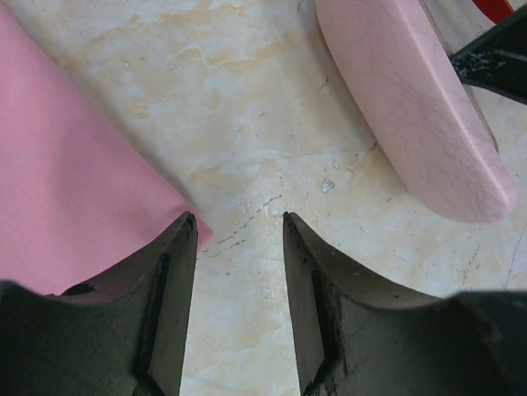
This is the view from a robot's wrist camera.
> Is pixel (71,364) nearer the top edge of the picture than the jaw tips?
no
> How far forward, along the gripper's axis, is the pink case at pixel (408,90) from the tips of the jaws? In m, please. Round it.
0.07
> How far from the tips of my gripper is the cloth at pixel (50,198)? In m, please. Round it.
0.09
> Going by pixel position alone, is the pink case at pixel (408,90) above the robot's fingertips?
yes
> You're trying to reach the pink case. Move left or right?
right
